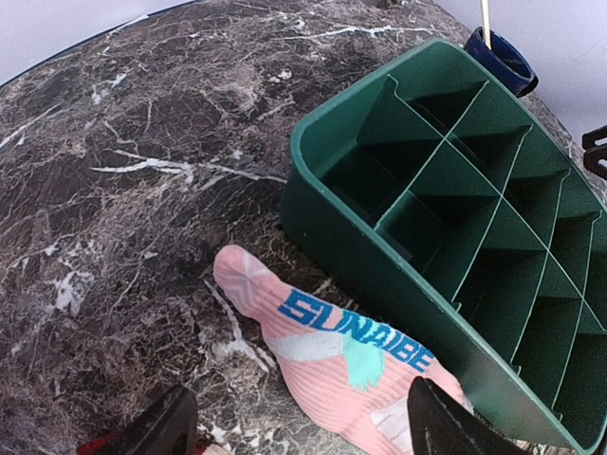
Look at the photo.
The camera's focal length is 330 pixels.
What's the camera's distance to the spot at pixel x=275, y=367? (Unit: mm)
Answer: Approximately 190 mm
is the spot at pixel x=492, y=255 more distant from the lens than the spot at pixel x=304, y=241
Answer: Yep
Is the distance from the camera to the spot at pixel x=564, y=180 greater than the distance to the spot at pixel x=285, y=426?
Answer: Yep
What distance is the spot at pixel x=395, y=83 from the camera at? (Unit: mm)
Answer: Approximately 206 mm
depth from camera for the spot at pixel x=78, y=111
(Unit: mm)
Answer: Approximately 225 mm
